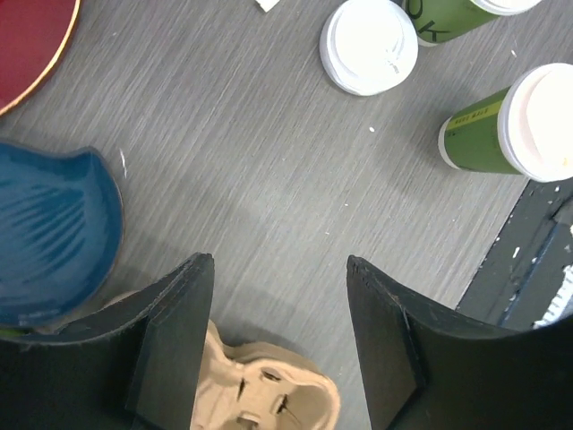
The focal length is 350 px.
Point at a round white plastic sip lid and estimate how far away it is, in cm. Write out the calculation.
Position in the image: (369, 40)
Edges: (320, 47), (417, 47)
Span in the image = 417 - 320 = 97 px
Real span ≈ 9.0 cm
Distance = focal length * real span / span in the image = 350 * 9.0 / 97 = 32.5 cm
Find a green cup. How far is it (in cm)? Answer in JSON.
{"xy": [440, 20], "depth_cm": 30.5}
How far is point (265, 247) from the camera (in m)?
0.346
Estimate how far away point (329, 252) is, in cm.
35.8
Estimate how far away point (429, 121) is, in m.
0.368
